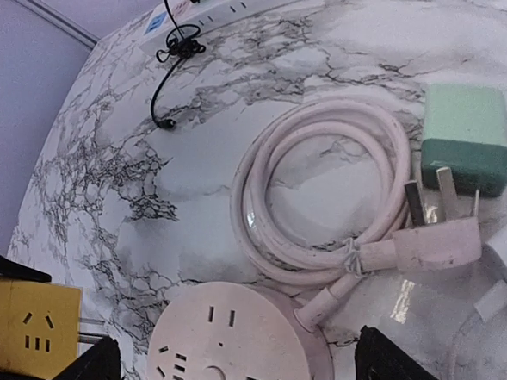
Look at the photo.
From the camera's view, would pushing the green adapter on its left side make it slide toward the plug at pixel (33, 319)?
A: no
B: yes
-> A
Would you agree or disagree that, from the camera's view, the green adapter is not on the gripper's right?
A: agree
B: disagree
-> B
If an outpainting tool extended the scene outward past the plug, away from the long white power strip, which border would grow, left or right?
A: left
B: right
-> A
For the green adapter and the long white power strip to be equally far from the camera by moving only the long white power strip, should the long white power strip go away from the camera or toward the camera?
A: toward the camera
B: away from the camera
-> A
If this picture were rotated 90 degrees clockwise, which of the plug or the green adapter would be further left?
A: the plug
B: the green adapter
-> A
